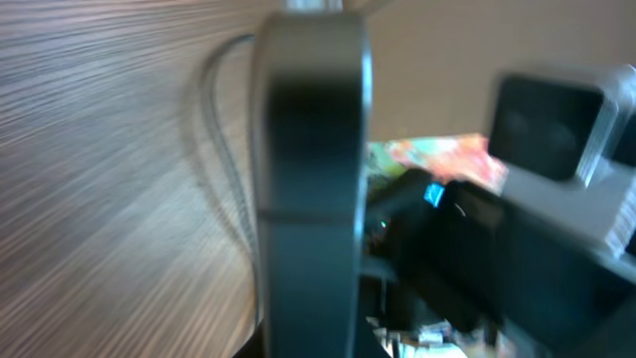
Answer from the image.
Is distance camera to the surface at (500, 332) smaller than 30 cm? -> Yes.
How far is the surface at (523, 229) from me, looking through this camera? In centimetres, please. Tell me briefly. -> The surface at (523, 229) lies at roughly 13.9 cm from the camera.
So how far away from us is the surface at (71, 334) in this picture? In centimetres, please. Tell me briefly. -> Looking through the camera, the surface at (71, 334) is about 13.0 cm away.
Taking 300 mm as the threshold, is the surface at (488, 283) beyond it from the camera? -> No.
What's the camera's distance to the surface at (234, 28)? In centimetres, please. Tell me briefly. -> From where the picture was taken, the surface at (234, 28) is about 25.0 cm away.
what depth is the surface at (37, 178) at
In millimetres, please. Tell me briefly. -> From the lens, the surface at (37, 178) is about 118 mm away.
